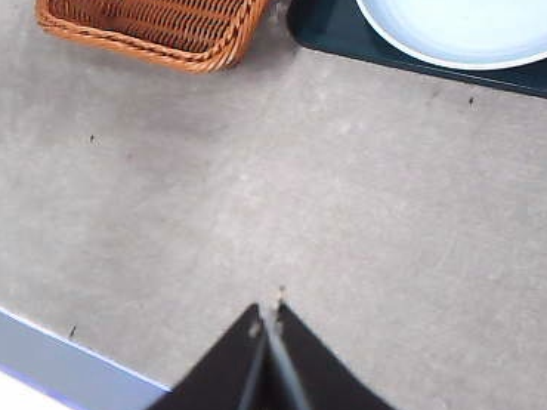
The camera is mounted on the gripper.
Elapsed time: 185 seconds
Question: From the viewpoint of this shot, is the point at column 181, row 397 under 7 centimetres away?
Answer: No

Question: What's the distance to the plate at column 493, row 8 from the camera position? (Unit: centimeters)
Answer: Approximately 46.0 centimetres

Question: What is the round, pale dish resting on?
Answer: It is resting on a dark tray.

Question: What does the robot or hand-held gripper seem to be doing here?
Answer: Hovering over a tabletop, perhaps before picking something up

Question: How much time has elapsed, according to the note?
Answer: The elapsed time is 185 seconds.

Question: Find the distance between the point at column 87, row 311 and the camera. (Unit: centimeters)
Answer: Approximately 49.9 centimetres

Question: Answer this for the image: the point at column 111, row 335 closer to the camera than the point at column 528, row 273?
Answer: No

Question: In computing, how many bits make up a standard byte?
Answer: Eight bits

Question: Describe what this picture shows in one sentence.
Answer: A dark gripper points at a mostly bare greyish surface, with part of a woven basket and a pale round dish on a dark tray along the top edge.

